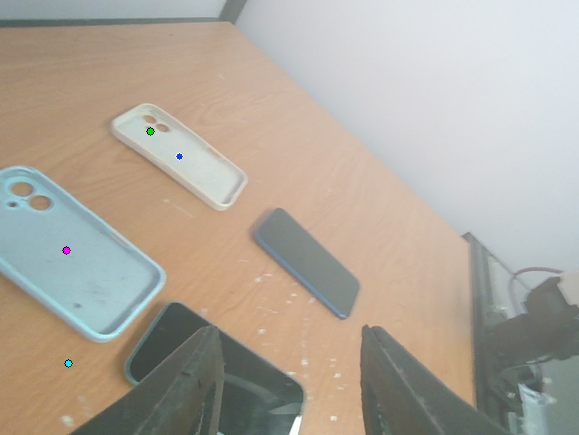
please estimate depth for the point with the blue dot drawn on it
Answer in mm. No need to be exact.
405 mm
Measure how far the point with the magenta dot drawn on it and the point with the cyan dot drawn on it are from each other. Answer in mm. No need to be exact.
85 mm
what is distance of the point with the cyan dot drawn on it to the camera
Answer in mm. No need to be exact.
231 mm
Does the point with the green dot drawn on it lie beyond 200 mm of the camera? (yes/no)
yes
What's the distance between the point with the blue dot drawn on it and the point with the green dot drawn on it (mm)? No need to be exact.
43 mm
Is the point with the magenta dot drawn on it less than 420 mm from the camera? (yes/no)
yes
